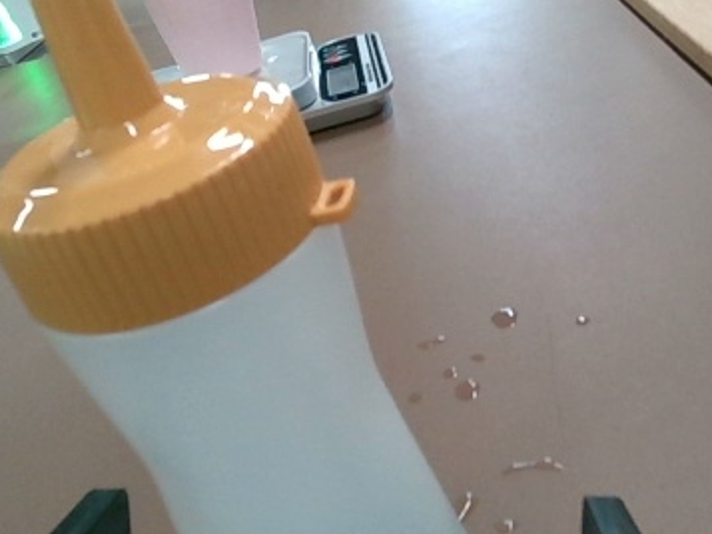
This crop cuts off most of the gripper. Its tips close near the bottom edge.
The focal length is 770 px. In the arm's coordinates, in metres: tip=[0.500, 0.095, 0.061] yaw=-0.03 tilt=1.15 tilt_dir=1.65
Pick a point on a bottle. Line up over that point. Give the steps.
Bottle: pixel (250, 411)
Going straight down, the gripper lands at: (363, 513)
Gap right in the picture ≈ -0.002 m
Gap up in the picture ≈ -0.019 m (measured in the arm's xy plane; from this camera angle, the point appears above the landing spot)
Picture right, in the arm's axes = (cos(yaw), sin(yaw)) = (cos(-0.03), sin(-0.03)) = (1.000, -0.030)
Picture up, in the arm's axes = (-sin(yaw), cos(yaw)) = (0.030, 1.000)
Move = gap right × picture right + gap up × picture up = -0.002 × (1.000, -0.030) + (-0.019) × (0.030, 1.000) = (-0.003, -0.019) m
New position = tip + move = (0.500, 0.095) + (-0.003, -0.019) = (0.497, 0.076) m
Distance to move = √((-0.003)² + (-0.019)²) = 0.019 m
Lined up already (within 0.02 m)? 0.019 < 0.02, so yes
